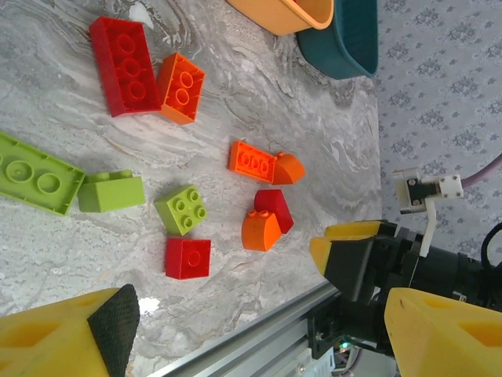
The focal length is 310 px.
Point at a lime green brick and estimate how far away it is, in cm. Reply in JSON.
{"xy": [180, 208], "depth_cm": 24.8}
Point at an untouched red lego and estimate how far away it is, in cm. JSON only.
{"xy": [119, 41], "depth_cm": 21.3}
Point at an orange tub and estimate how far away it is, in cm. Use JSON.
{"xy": [283, 17], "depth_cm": 33.2}
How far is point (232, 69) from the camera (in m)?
0.33
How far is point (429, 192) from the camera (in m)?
0.26
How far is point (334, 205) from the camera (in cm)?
50.8
